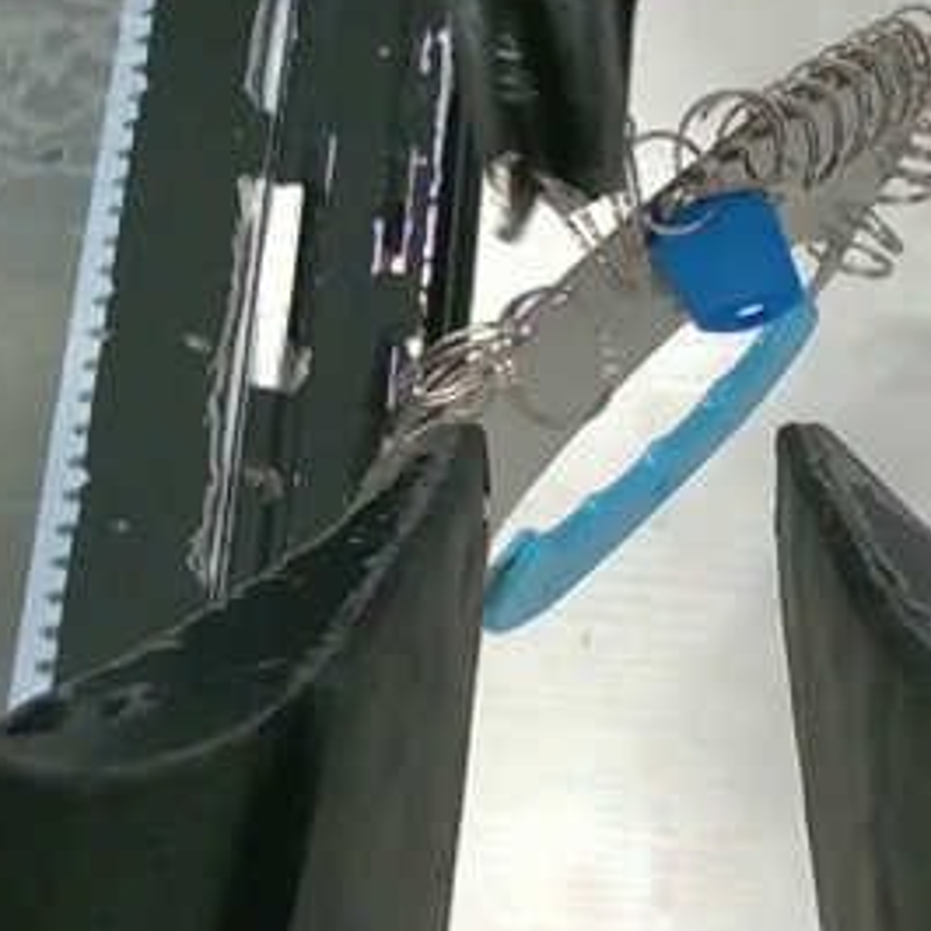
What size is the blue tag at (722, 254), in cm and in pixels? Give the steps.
True size ≈ 2.0 cm
Edge pixels: (704, 202), (748, 328)
Apparent size = √((748 - 704)² + (328 - 202)²) = 133 px
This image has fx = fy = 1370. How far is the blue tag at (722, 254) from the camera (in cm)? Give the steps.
Distance from the camera = focal length · true size / apparent size = 1370 · 2.0 / 133 = 20.6 cm
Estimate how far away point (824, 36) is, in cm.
43.9
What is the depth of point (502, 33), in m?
0.161
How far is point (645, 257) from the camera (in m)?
0.204
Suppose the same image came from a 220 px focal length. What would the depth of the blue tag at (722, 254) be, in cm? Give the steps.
Distance from the camera = focal length · true size / apparent size = 220 · 2.0 / 133 = 3.3 cm
